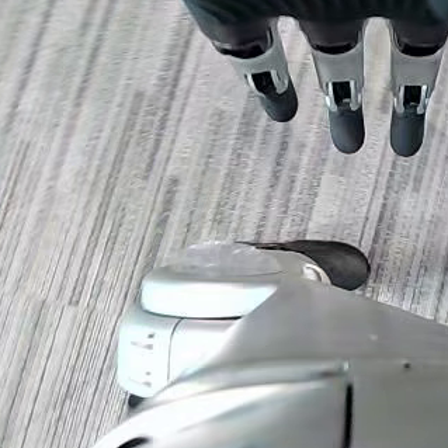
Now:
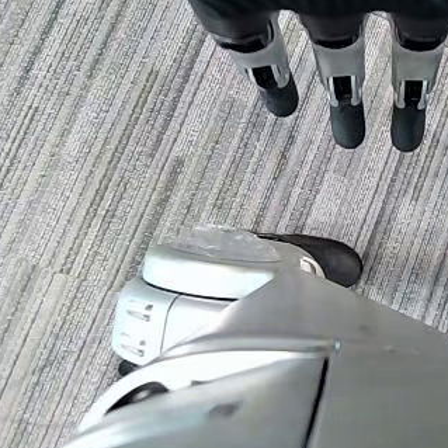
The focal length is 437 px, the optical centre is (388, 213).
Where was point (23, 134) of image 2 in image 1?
[17, 170]
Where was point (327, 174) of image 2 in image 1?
[325, 176]
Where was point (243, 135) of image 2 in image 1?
[235, 146]
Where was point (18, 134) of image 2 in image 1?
[13, 171]
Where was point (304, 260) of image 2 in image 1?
[307, 267]
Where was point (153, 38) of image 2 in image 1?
[136, 58]
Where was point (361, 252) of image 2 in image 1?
[366, 251]
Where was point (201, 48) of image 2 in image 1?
[185, 63]
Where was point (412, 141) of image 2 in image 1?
moved
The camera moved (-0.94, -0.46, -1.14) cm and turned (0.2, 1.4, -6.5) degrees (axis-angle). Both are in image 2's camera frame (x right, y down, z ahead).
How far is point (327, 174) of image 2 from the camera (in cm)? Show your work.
Match in image 1: (325, 176)
Lens distortion: small
With the camera's turn undone = (325, 176) rotated by (-0.2, -1.4, 6.5) degrees = (319, 170)
Parallax in x = 319 - 327 = -8 px, too small to triangulate
Depth by eye ≈ 56.8 cm
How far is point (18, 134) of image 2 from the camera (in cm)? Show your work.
Match in image 1: (13, 171)
Lens distortion: small
With the camera's turn undone = (13, 171) rotated by (-0.2, -1.4, 6.5) degrees = (2, 128)
Parallax in x = 2 - 18 = -16 px
Pixels from centre = 2 - 388 = -386 px
Depth = (focal length × move right - pixels from centre × move ahead) / parallax = (437 × (-0.94) - (-386) × (-1.14)) / (-16) = (-410.78 - 440.04) / (-16) = -850.82 / (-16) = 53.2 cm
